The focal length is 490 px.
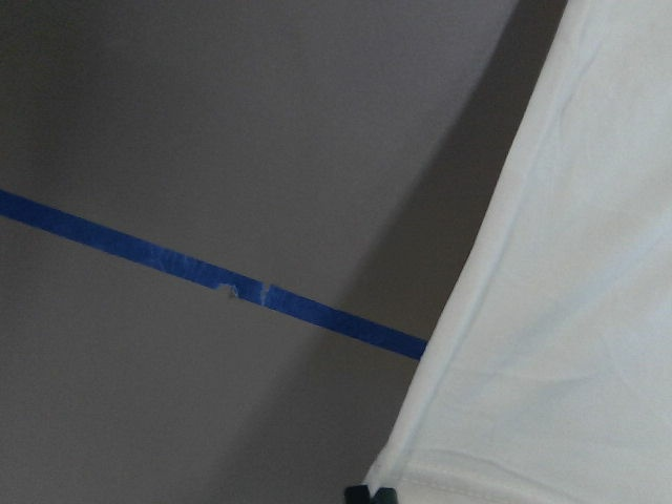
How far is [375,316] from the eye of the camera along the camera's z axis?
0.22 m

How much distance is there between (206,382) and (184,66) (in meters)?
0.14

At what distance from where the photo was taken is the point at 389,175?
21.7cm

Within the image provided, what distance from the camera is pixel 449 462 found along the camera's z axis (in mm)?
217

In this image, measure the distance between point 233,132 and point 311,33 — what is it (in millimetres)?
53

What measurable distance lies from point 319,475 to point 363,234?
11.3cm

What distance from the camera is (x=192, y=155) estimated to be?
205 millimetres

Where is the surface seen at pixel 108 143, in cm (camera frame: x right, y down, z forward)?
(-9.3, -4.6, 20.0)

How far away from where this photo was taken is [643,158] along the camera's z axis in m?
0.22

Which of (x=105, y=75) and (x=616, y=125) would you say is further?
(x=616, y=125)

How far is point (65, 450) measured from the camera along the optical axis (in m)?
0.21

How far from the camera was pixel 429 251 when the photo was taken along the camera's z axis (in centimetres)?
22.3

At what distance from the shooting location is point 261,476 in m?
0.22

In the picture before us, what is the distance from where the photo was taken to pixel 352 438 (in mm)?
226

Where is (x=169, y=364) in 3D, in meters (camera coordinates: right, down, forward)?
(-0.073, 0.048, 0.212)

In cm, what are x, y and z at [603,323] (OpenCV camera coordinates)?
(12.4, 3.2, 22.8)

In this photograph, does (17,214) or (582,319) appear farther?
(582,319)

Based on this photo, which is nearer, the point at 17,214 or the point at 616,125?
the point at 17,214

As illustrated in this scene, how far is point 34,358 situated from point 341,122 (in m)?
0.16

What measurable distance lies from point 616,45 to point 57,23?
24.0 centimetres

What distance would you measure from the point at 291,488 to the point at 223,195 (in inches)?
5.37
